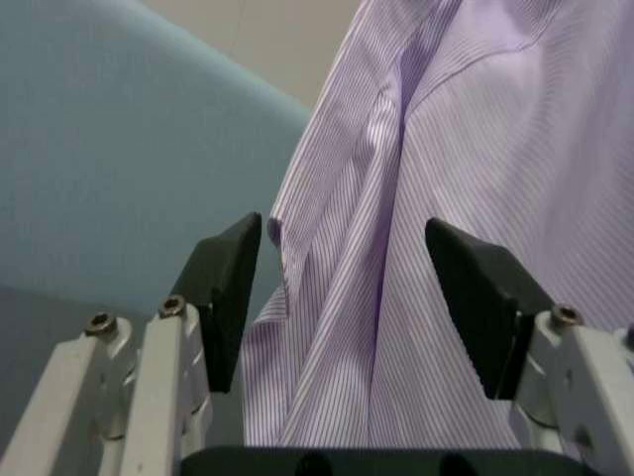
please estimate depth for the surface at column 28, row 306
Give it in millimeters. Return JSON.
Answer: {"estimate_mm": 472}
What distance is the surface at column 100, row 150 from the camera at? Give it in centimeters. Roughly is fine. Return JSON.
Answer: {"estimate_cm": 50}
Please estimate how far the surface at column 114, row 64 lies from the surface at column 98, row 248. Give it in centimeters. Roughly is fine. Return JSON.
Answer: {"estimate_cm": 22}
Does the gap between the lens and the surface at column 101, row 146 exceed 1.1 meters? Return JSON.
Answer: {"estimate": false}
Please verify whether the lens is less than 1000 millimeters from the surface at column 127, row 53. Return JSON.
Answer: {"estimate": true}
